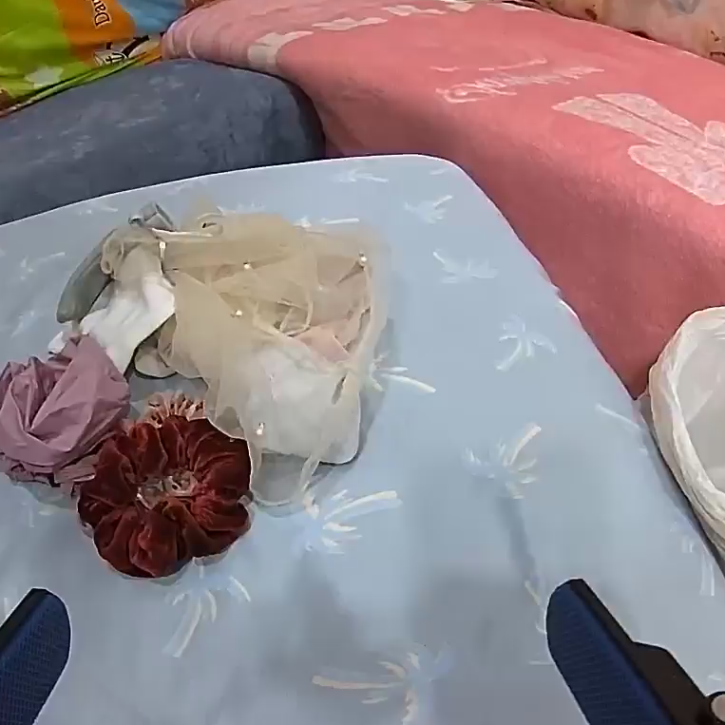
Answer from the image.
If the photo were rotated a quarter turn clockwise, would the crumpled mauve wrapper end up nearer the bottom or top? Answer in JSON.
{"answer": "top"}
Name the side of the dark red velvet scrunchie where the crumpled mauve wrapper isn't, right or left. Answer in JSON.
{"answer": "right"}
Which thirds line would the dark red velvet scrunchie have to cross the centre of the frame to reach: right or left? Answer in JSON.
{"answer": "right"}
